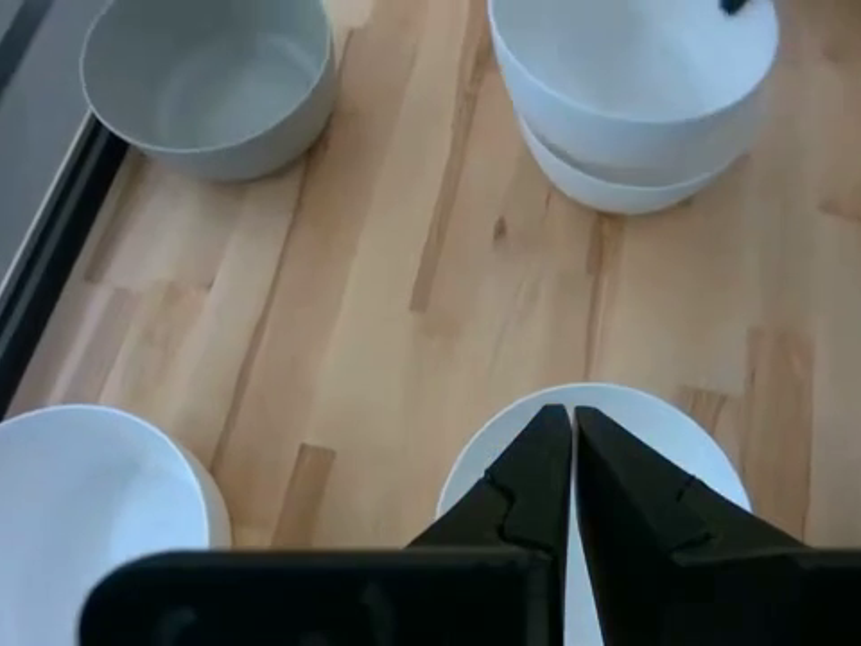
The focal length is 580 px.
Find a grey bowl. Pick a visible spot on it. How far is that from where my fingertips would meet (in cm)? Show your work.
Where the fingertips would meet: at (572, 430), depth ≈ 11.0 cm
Grey bowl: at (208, 70), depth ≈ 43.0 cm
Forward = object depth - fingertip depth = 43.0 - 11.0 = 32.0 cm
Right of the fingertips ≈ -24.1 cm
Down from the fingertips ≈ -21.2 cm
Distance = √(forward² + right² + down²) = √(32.0² + (-24.1)² + (-21.2)²) = 45.3 cm
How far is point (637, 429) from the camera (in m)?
0.315
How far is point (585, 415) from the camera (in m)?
0.099
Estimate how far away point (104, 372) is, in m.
0.365
